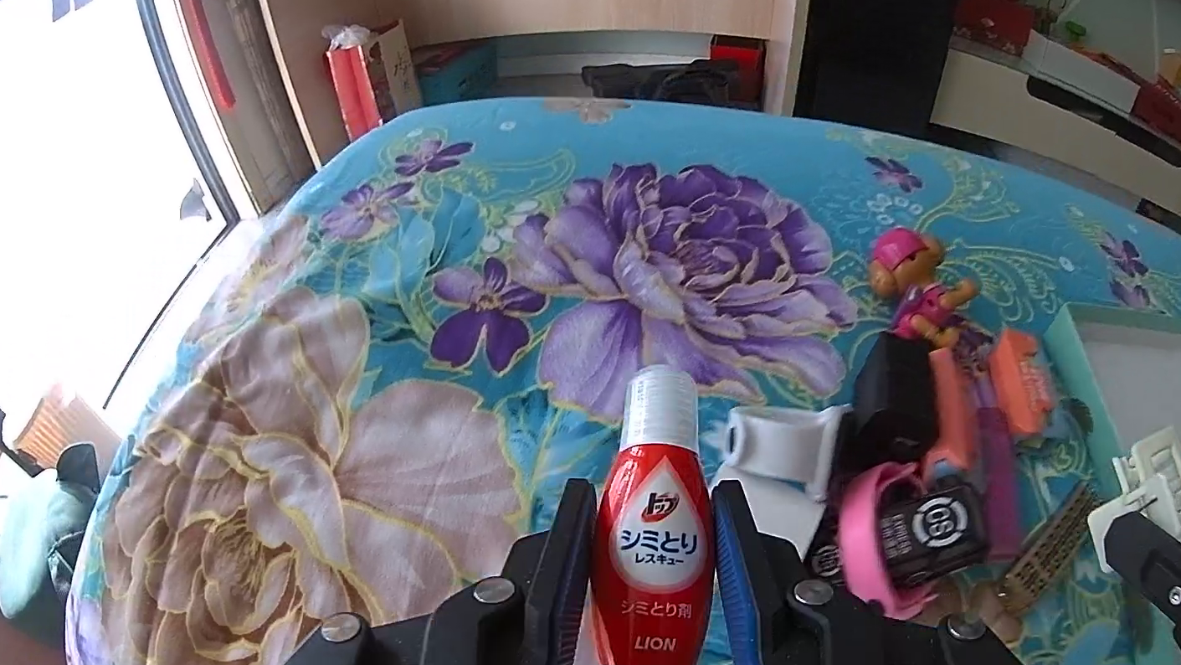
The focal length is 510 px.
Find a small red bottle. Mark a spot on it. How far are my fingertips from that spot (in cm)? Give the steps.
Where the fingertips would meet: at (646, 493), depth ≈ 13.1 cm
Small red bottle: at (648, 568), depth ≈ 9.6 cm
Ahead = object depth - fingertip depth = 9.6 - 13.1 = -3.5 cm
Right of the fingertips ≈ 0.0 cm
Down from the fingertips ≈ 0.7 cm
Total distance = sqrt(ahead^2 + right^2 + down^2) = sqrt((-3.5)^2 + 0.0^2 + 0.7^2) = 3.6 cm
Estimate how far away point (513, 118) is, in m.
0.403
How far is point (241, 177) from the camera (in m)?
1.005
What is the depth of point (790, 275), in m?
0.284
